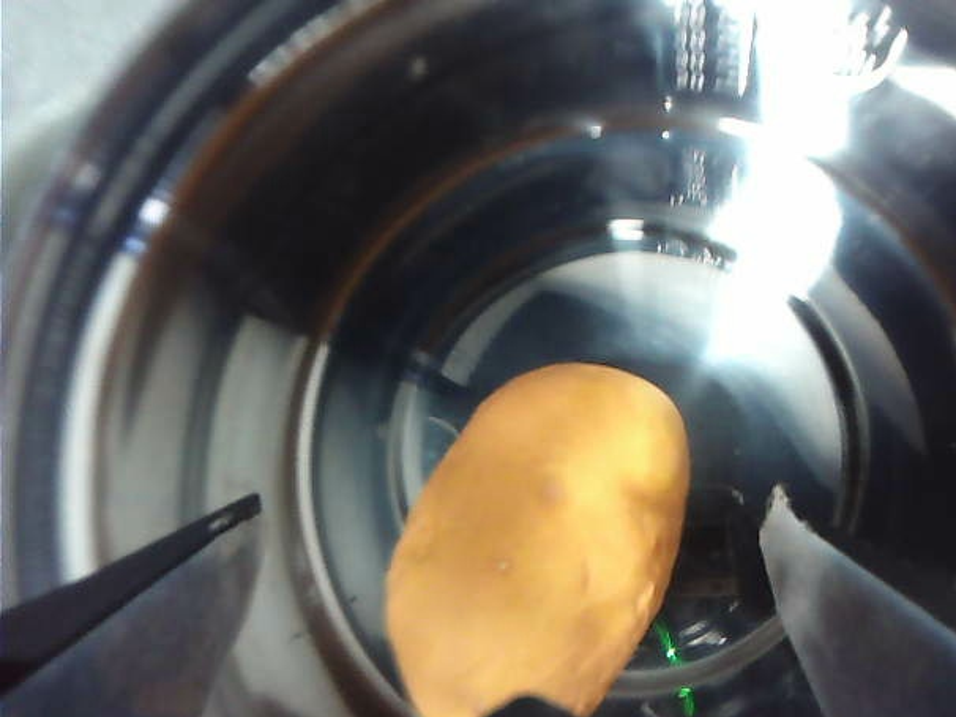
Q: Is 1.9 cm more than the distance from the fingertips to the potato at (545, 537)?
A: Yep.
